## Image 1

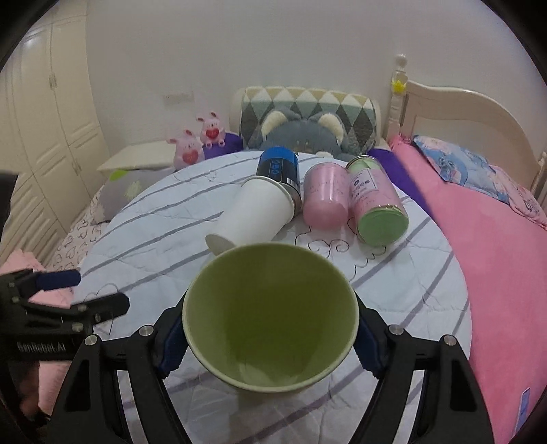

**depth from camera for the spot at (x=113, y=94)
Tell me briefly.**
Maybe 103.6 centimetres.

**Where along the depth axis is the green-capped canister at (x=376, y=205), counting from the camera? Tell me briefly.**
20.9 centimetres from the camera.

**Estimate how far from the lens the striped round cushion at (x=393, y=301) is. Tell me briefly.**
It's about 18.6 centimetres away.

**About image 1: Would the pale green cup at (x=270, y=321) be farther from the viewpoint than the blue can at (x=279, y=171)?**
no

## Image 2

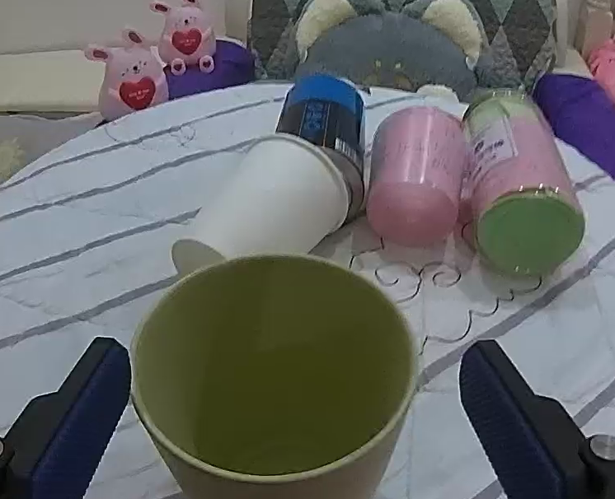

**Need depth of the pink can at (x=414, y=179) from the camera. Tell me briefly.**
The camera is 28.5 centimetres from the pink can at (x=414, y=179).

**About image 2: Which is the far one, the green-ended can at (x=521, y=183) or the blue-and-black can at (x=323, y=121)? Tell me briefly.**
It would be the blue-and-black can.

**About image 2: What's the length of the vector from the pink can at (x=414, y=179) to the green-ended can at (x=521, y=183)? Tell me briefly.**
~6.2 centimetres

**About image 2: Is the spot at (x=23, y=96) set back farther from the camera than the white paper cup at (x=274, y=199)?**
yes

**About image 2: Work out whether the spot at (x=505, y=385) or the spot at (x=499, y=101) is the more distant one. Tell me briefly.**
The spot at (x=499, y=101) is further.

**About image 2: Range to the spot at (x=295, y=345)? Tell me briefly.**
It's roughly 17.2 centimetres from the lens.

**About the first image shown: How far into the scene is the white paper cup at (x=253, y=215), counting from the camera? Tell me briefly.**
20.9 centimetres.

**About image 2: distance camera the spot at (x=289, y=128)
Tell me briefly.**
Looks like 32.3 centimetres.

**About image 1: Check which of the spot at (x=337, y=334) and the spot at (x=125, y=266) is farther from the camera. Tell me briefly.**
It's the spot at (x=125, y=266).

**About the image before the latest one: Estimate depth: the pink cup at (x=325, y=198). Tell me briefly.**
Close to 23.2 centimetres.

